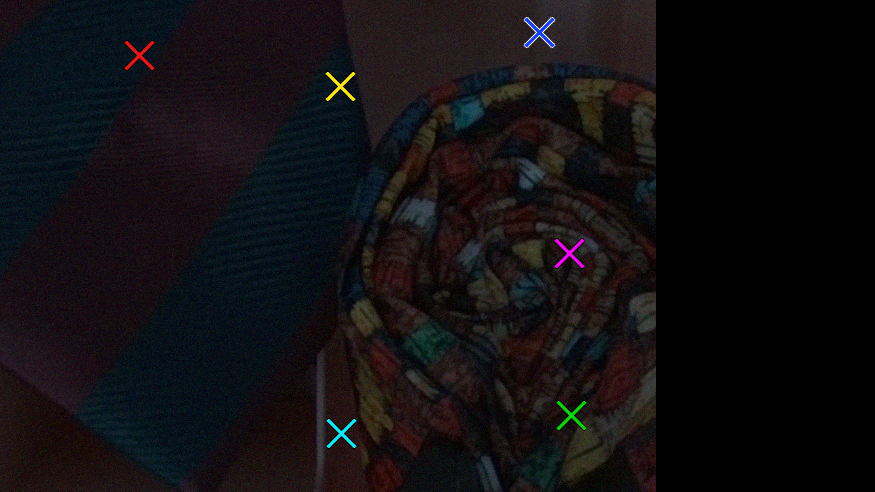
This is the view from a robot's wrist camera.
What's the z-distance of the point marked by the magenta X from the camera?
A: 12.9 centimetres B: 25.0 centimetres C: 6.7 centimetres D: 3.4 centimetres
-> A
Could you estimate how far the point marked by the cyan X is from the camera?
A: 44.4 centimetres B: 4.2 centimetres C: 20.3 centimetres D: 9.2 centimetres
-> C
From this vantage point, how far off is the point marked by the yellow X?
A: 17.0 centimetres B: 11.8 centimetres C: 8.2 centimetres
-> A
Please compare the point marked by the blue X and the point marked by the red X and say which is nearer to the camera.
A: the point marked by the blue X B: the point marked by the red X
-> B
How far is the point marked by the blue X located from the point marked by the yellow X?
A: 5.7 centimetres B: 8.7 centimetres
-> B
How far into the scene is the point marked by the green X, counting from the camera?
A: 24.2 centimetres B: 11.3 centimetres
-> B
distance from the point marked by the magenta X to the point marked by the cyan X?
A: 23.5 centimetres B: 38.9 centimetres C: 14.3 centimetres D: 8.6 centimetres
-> D
